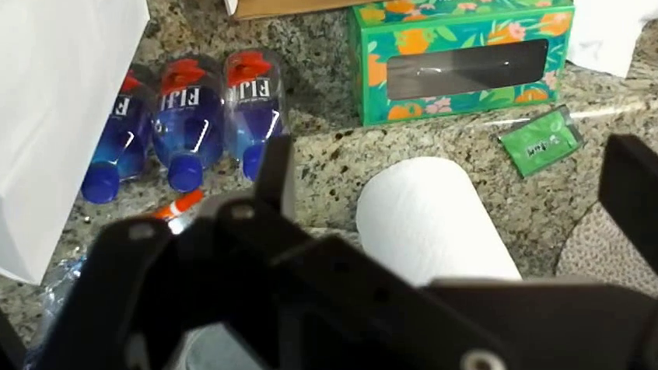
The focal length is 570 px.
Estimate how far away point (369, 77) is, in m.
0.592
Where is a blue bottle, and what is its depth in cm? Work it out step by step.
Position in the image: (188, 134)
Edge pixels: (154, 122), (223, 125)
Size in the image = sqrt((223 - 154)^2 + (125 - 122)^2) = 69 px
True size: about 6.6 cm
Depth = focal length * true size / size in the image = 570 * 6.6 / 69 = 54.5 cm
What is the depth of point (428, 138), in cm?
62.6
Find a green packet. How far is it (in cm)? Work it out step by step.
Position in the image: (544, 141)
Edge pixels: (511, 158), (574, 125)
Size in the image = sqrt((574 - 511)^2 + (158 - 125)^2) = 71 px
True size: about 7.8 cm
Depth = focal length * true size / size in the image = 570 * 7.8 / 71 = 62.6 cm
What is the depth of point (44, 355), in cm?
7.9
